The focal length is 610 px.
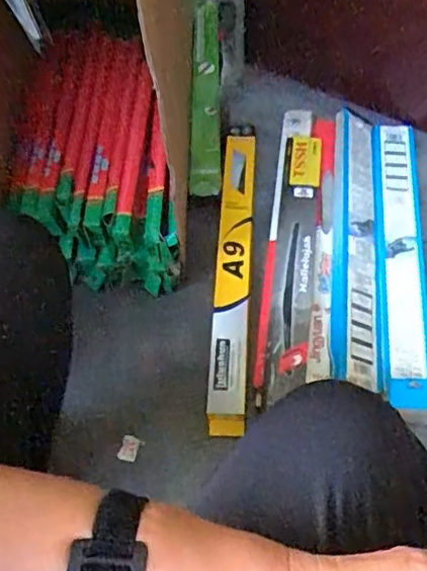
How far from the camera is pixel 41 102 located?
2.832ft

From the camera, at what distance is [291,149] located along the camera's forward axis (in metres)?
1.04

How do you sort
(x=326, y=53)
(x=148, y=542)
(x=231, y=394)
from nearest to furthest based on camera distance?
(x=148, y=542)
(x=231, y=394)
(x=326, y=53)

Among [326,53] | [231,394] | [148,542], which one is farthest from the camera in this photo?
[326,53]

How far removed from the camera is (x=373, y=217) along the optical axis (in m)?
0.93

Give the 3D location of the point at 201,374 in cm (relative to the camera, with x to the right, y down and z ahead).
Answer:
(-1.6, 12.3, 84.5)

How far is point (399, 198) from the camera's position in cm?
99.8

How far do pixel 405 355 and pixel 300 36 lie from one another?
560 millimetres

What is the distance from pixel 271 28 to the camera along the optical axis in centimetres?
98.5

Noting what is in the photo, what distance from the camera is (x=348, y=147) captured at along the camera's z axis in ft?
3.26

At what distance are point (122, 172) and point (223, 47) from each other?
273 millimetres

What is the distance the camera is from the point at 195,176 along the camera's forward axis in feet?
3.29

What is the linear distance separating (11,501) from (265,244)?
28.48 inches

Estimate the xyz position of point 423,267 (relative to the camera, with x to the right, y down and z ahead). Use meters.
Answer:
(0.324, -0.027, 0.926)

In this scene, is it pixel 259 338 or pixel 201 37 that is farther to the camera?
pixel 201 37

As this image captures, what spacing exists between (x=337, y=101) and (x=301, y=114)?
10.8 cm

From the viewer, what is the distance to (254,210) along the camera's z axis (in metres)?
1.01

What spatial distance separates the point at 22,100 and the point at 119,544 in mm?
719

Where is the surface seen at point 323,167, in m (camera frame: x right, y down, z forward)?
(0.186, -0.199, 1.021)

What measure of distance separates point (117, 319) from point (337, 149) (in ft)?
1.50

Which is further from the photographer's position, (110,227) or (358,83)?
(358,83)

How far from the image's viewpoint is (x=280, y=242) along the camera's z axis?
3.110 feet
